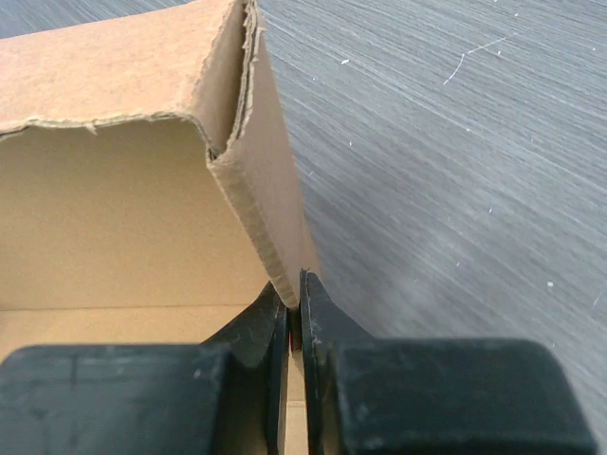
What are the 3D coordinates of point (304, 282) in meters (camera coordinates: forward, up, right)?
(0.123, -0.017, 0.002)

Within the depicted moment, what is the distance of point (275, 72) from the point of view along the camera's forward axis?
1.029ft

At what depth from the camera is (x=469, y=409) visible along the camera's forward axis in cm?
3.1

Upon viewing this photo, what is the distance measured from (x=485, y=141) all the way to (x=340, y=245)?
11.9 cm

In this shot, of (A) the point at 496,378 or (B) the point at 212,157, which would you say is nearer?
(A) the point at 496,378

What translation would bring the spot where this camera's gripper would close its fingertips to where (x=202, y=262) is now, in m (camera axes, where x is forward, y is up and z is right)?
(0.052, 0.002, -0.050)

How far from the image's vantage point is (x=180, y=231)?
0.594 ft

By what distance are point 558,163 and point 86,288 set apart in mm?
308

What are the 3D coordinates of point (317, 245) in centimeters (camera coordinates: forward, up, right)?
(25.4, -0.9, 1.3)

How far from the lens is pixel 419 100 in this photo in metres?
0.27

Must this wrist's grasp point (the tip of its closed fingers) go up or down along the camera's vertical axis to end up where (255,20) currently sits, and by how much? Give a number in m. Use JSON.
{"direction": "up", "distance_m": 0.072}

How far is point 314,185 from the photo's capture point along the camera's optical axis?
0.883 feet

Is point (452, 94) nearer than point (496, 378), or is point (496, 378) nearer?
point (496, 378)

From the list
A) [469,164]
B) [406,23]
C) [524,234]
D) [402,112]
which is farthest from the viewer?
[406,23]

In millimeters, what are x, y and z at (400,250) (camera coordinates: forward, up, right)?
(239, -12, 66)

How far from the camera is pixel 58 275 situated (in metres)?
0.23

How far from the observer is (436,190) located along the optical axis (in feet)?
0.80

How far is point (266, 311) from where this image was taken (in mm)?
100

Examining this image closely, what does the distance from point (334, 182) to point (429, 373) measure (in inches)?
9.39

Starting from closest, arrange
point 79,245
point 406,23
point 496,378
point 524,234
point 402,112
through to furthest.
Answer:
point 496,378 → point 79,245 → point 524,234 → point 402,112 → point 406,23

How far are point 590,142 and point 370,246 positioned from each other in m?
0.15

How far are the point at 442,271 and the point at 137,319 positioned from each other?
0.663 feet

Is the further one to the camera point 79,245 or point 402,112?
point 402,112

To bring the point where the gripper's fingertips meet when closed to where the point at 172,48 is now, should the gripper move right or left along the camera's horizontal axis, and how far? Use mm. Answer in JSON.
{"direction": "left", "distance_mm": 25}

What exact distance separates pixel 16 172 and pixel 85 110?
0.12 meters

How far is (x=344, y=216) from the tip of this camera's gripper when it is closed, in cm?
11.5

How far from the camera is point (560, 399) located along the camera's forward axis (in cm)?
3.1
